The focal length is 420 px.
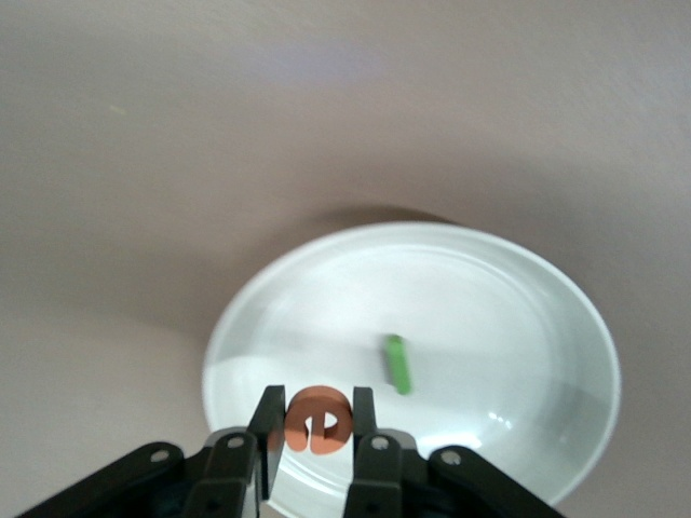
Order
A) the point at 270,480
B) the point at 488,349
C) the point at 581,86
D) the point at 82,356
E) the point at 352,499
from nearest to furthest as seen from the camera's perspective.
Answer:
the point at 352,499 < the point at 270,480 < the point at 581,86 < the point at 488,349 < the point at 82,356

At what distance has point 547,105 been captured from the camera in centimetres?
16.9

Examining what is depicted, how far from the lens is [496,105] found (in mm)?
170

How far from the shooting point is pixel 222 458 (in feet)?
0.365

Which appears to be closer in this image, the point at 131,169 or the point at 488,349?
the point at 131,169

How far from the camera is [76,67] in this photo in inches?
6.82

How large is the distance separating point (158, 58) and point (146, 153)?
0.040 metres

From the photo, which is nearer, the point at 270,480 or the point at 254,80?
the point at 270,480

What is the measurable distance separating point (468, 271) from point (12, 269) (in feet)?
0.746

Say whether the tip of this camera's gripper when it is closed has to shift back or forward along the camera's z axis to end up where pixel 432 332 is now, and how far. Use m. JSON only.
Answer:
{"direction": "forward", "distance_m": 0.043}

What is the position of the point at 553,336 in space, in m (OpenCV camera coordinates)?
(0.098, 0.036, 0.199)

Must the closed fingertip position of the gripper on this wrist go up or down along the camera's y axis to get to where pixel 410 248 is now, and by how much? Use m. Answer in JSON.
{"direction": "up", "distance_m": 0.065}

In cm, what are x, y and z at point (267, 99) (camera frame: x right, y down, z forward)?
(-3.4, -6.7, 17.4)

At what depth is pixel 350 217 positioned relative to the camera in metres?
0.192

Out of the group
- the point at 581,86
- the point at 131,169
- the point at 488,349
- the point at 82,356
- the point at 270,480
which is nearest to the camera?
the point at 270,480

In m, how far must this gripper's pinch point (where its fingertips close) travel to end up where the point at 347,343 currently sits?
0.052

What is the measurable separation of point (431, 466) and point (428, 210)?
0.111 m

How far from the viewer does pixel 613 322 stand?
8.06 inches

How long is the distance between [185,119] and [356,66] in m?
0.077

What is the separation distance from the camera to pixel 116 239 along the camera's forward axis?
0.202 m

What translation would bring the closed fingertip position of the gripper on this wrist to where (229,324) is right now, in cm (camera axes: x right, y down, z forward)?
(-4.3, -3.1, 2.4)

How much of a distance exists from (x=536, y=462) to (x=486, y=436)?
28 mm

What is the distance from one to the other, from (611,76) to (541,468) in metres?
0.195

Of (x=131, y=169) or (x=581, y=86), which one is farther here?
(x=131, y=169)

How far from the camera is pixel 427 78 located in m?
0.168

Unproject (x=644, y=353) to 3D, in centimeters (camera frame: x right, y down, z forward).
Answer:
(15.1, 4.7, 21.1)

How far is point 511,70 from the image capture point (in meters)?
0.165
